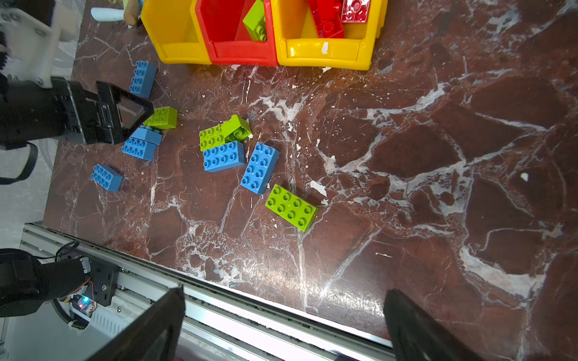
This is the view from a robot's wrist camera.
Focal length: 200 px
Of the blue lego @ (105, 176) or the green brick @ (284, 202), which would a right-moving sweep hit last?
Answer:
The green brick
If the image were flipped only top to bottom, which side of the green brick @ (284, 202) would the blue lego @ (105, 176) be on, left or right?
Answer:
Left
